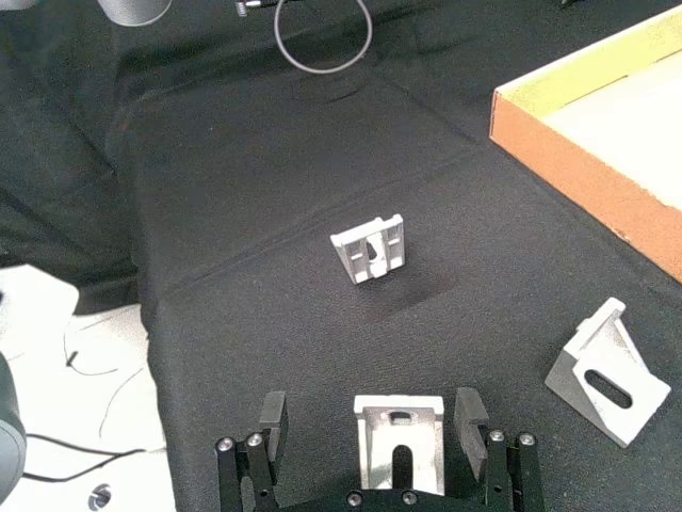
the point at (541, 410) camera range: 19 cm.
depth to the point at (577, 236): 25 cm.
3D distance between the point at (541, 410) and the point at (541, 140): 17 cm.
the point at (577, 236) → the point at (387, 253) length: 12 cm.
